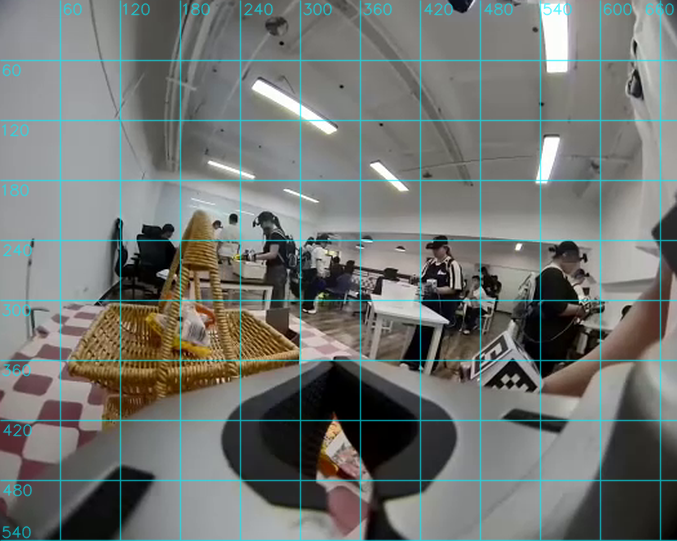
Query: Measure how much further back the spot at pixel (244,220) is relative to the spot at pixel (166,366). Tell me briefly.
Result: 458 centimetres more distance.
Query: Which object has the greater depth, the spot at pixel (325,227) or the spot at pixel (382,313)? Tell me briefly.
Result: the spot at pixel (325,227)
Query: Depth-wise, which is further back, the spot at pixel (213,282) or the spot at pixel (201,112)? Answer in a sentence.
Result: The spot at pixel (201,112) sits farther back.
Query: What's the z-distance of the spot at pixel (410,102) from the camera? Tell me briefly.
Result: Around 218 centimetres.
